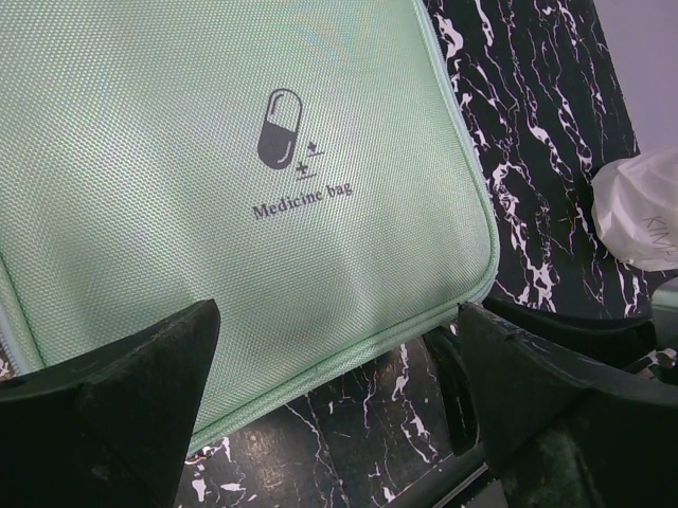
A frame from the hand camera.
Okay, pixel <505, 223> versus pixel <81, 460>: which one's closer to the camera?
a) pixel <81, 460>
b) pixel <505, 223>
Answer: a
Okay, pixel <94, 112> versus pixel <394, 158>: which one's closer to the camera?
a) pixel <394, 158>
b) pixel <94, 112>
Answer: b
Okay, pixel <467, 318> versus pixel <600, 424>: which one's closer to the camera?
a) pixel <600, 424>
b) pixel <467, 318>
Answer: a
